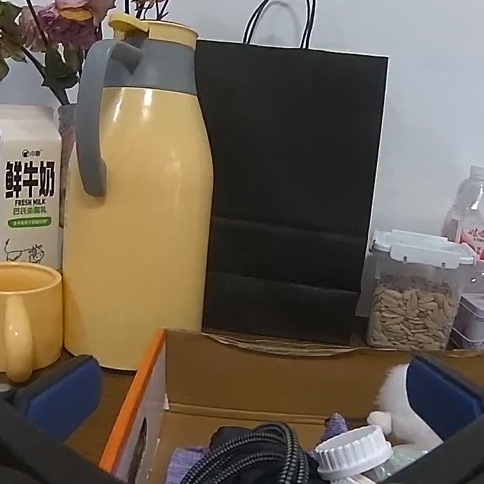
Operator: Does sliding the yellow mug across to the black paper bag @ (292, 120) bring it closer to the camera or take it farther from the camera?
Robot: Farther.
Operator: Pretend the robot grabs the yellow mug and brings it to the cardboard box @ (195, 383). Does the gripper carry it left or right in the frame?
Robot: Right.
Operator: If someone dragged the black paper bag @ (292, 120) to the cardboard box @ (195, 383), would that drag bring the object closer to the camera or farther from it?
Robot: Closer.
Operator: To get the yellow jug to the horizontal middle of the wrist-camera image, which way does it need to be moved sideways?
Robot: Right.
